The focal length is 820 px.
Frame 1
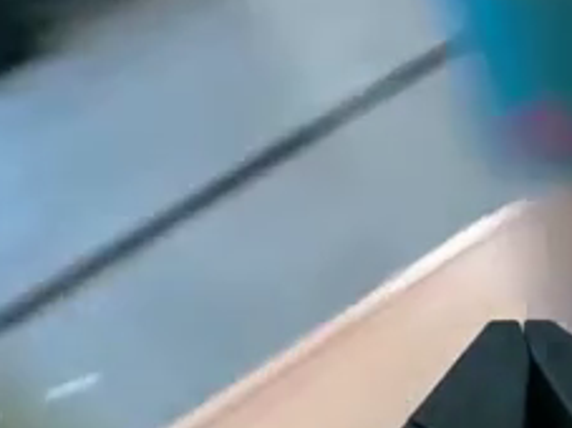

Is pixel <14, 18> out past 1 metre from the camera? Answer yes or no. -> yes
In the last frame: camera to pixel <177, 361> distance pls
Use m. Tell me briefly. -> 1.56 metres or so.
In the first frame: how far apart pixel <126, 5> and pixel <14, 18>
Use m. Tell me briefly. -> Estimated: 0.32 metres.
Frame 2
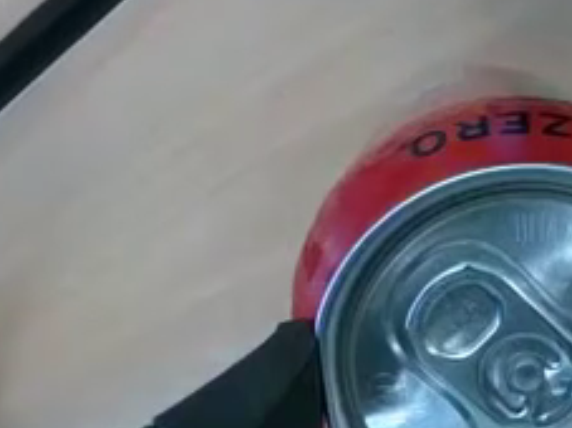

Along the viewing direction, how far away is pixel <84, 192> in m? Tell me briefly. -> I'd estimate 0.24 metres.
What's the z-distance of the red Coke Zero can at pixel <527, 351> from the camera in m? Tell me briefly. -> I'd say 0.10 metres.
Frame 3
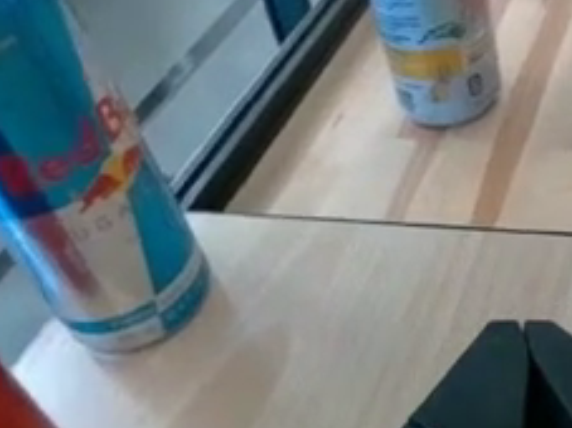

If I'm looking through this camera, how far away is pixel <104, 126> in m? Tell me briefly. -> Approximately 0.26 metres.
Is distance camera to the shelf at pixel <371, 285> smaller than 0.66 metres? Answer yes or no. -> yes
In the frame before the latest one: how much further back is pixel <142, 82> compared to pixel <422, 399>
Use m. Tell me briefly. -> Roughly 0.13 metres farther from the camera.
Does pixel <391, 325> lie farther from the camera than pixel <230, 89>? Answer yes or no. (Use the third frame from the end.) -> no
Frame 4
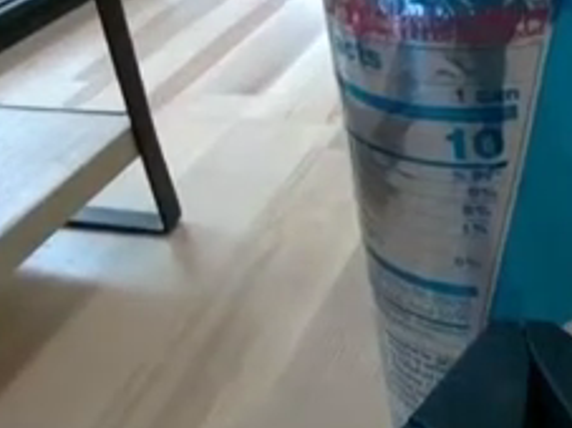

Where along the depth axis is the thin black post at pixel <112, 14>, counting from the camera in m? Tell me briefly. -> I'd estimate 0.28 metres.
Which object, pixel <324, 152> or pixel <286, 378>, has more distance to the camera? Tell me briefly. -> It's pixel <324, 152>.
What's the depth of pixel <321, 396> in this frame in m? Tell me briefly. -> 0.23 metres from the camera.
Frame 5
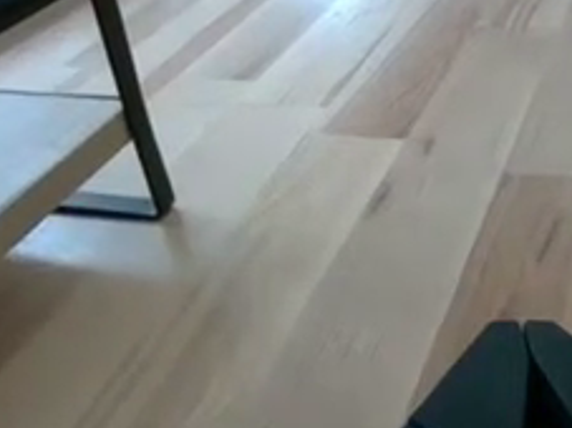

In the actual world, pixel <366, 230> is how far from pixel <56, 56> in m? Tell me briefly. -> I'd say 0.26 metres.
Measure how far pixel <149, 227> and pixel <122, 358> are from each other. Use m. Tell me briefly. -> Approximately 0.07 metres.
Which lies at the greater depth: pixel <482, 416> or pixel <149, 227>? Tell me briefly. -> Farther: pixel <149, 227>
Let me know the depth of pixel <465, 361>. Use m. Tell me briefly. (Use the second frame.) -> Estimated at 0.10 metres.
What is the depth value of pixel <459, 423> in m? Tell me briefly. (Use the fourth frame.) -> I'd estimate 0.07 metres.
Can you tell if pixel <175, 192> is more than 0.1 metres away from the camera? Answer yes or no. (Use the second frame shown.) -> yes
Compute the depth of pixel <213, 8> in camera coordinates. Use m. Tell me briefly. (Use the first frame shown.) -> Roughly 2.46 metres.
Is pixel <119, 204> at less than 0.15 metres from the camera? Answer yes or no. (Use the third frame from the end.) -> no
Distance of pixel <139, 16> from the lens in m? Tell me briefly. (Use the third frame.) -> It's about 3.05 metres away.
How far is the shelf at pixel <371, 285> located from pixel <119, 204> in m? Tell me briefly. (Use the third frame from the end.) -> Approximately 0.09 metres.
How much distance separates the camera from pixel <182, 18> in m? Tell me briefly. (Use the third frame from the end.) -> That's 2.92 metres.
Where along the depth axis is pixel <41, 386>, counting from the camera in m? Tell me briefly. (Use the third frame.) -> That's 0.30 metres.
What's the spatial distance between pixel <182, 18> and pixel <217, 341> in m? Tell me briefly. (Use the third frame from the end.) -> My estimate is 2.75 metres.
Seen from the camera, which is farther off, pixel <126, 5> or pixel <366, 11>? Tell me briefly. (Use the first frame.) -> Pixel <126, 5> is the farther one.
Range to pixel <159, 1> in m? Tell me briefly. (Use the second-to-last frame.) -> About 0.56 metres.
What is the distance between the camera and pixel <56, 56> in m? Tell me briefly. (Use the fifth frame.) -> The depth is 0.48 metres.
